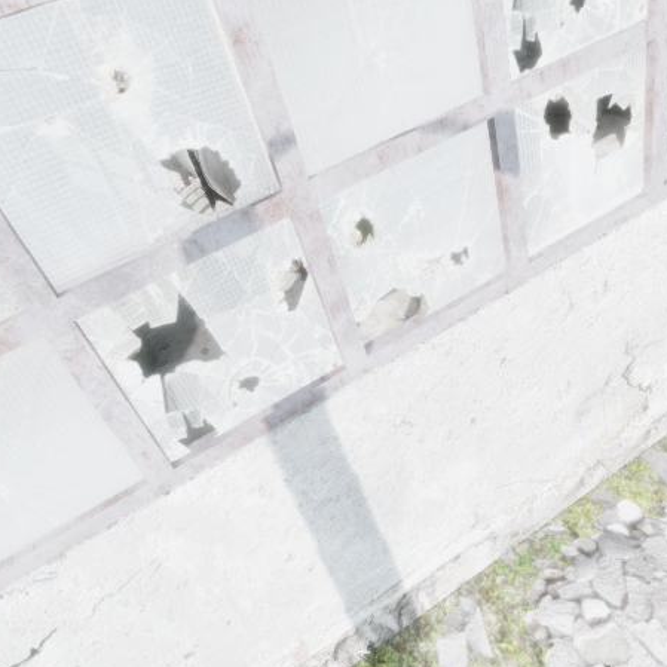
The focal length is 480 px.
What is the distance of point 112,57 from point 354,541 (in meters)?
18.7

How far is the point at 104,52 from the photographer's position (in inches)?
614

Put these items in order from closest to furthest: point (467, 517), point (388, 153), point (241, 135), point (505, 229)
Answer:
point (388, 153) → point (505, 229) → point (467, 517) → point (241, 135)

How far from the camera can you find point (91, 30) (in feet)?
49.7

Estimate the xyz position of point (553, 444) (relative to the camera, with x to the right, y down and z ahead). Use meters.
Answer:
(1.85, 0.91, 4.37)

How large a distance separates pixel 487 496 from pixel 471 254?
5.40 metres

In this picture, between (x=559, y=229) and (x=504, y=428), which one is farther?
(x=559, y=229)

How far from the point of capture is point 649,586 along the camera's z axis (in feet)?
13.5

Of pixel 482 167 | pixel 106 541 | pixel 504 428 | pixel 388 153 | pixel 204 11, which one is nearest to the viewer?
pixel 388 153

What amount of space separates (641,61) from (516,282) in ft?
5.40

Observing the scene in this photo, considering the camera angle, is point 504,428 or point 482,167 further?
point 482,167

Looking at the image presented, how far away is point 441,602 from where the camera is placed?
4.60 meters

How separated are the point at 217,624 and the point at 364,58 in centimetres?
1812

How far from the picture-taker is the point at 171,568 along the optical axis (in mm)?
2986

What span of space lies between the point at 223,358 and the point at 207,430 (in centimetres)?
163

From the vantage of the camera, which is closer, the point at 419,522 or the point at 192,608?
the point at 192,608

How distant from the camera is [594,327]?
3.92m

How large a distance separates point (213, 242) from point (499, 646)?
158 inches

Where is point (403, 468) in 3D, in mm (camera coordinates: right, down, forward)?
(479, 939, 3589)

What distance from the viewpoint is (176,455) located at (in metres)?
2.80

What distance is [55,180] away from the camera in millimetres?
16727

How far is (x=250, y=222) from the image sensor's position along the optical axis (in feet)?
7.48

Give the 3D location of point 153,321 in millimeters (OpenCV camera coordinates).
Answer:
(-3964, -299, 10144)
